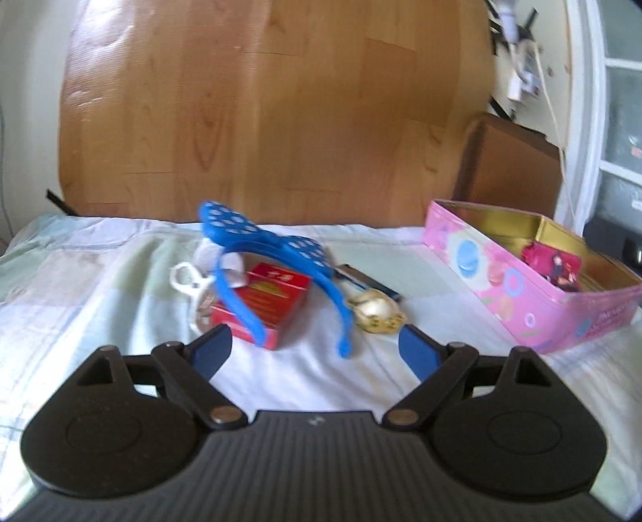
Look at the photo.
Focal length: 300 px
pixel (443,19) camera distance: 0.355 meters.
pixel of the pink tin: (522,289)
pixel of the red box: (261,303)
